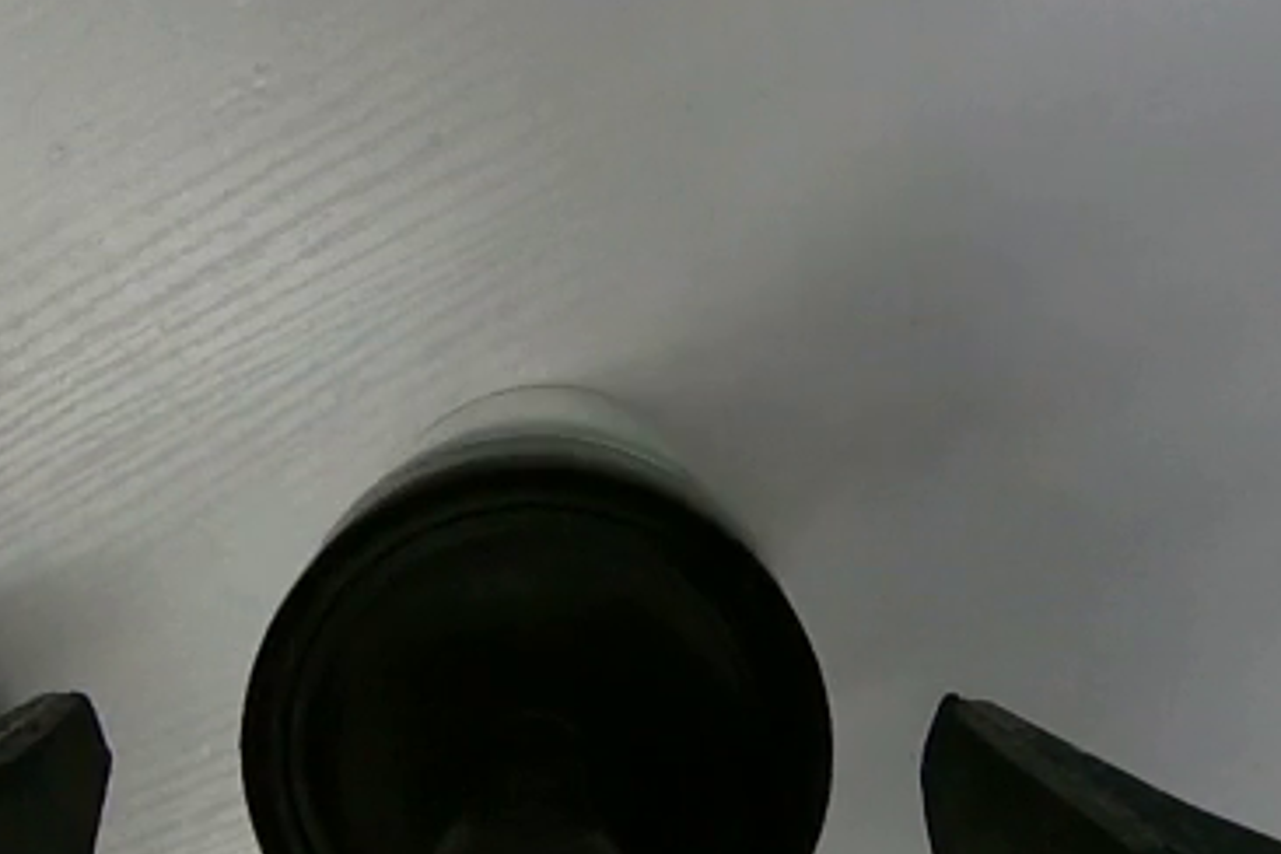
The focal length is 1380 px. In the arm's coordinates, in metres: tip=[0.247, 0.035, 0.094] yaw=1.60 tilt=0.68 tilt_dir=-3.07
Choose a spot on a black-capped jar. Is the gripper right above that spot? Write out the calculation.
Black-capped jar: at (537, 747)
Going straight down, the gripper lands at: (506, 726)
Error right in the image ≈ 0.004 m
Error up in the image ≈ 0.006 m
Image right, in the arm's axes = (cos(yaw), sin(yaw)) = (cos(1.60), sin(1.60)) = (-0.029, 1.000)
Image up, in the arm's axes = (-sin(yaw), cos(yaw)) = (-1.000, -0.029)
Move = error right · image right + error up · image up = 0.004 · (-0.029, 1.000) + 0.006 · (-1.000, -0.029) = (-0.006, 0.004) m
New position = tip + move = (0.247, 0.035) + (-0.006, 0.004) = (0.241, 0.039) m
Distance to move = √((-0.006)² + 0.004²) = 0.007 m
Lined up (within 0.02 m)? 0.007 < 0.02, so yes
